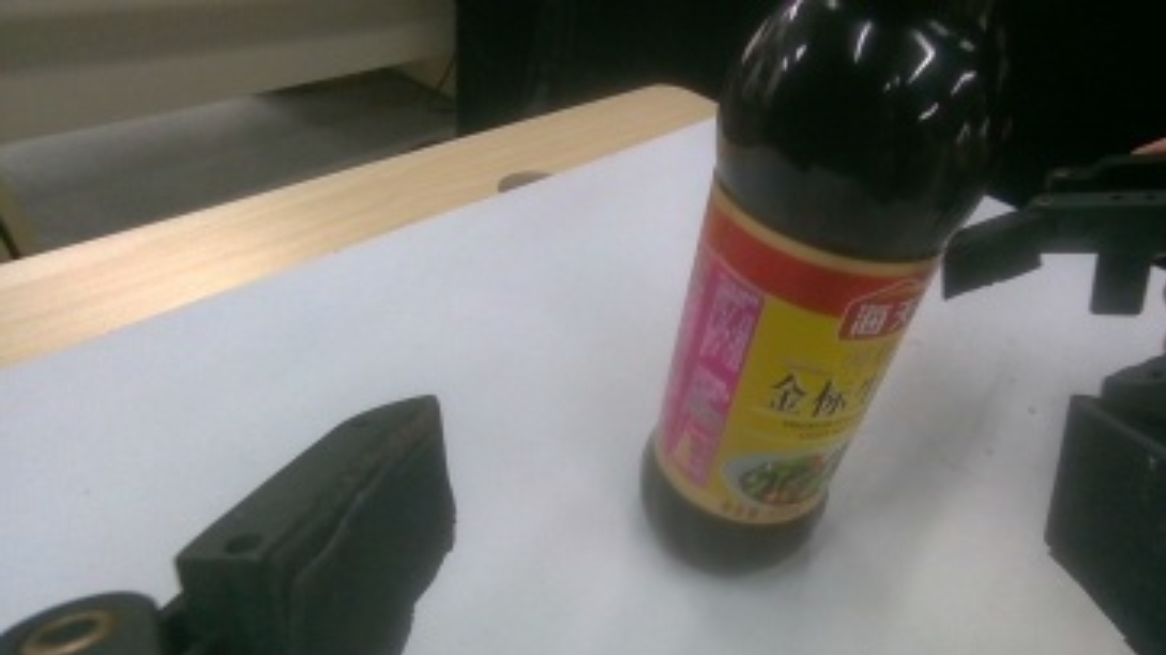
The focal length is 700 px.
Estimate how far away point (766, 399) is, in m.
0.181
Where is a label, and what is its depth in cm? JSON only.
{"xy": [798, 316], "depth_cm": 16.4}
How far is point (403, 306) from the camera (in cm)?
31.4
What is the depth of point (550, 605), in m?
0.223
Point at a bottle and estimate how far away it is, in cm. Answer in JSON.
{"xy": [859, 104], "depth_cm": 13.4}
